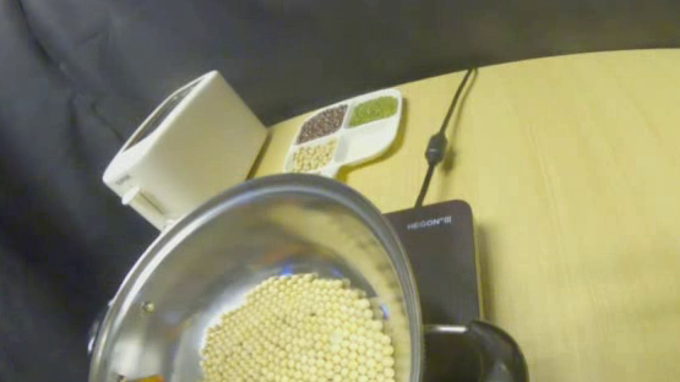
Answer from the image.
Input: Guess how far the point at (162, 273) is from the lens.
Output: 279mm.
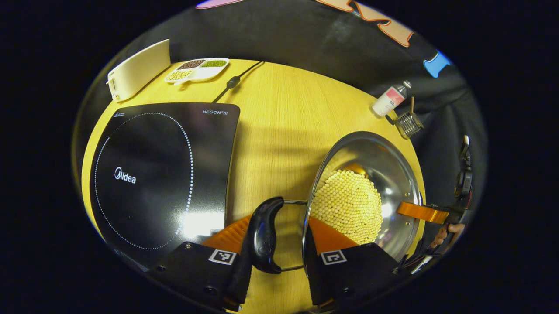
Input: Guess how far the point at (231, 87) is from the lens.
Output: 221mm.
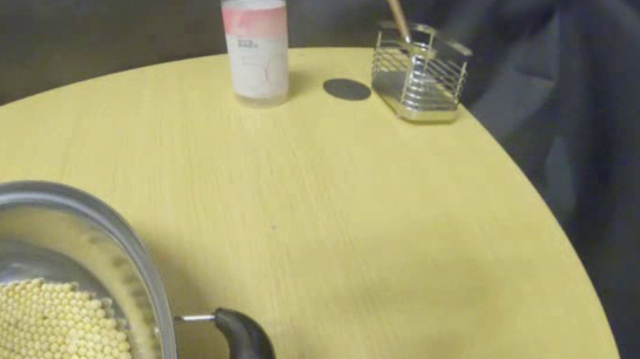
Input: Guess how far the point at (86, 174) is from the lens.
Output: 314mm.
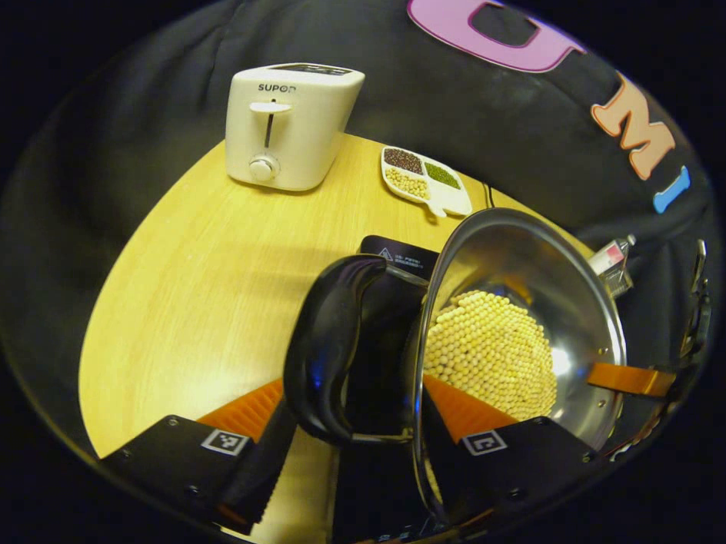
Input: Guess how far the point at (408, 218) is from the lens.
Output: 291mm.
